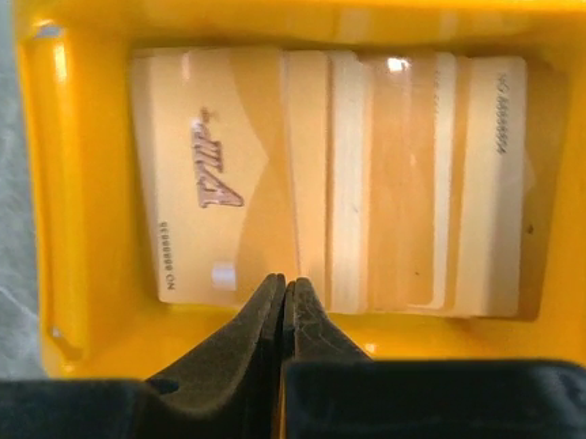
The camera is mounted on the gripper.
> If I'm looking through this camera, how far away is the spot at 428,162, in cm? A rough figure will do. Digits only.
16
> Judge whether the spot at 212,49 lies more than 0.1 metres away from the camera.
Yes.
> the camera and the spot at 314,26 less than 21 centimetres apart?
Yes.
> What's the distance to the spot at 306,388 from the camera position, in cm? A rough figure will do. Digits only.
3
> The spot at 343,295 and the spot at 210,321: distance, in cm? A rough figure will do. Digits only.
5
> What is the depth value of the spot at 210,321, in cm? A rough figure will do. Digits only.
18
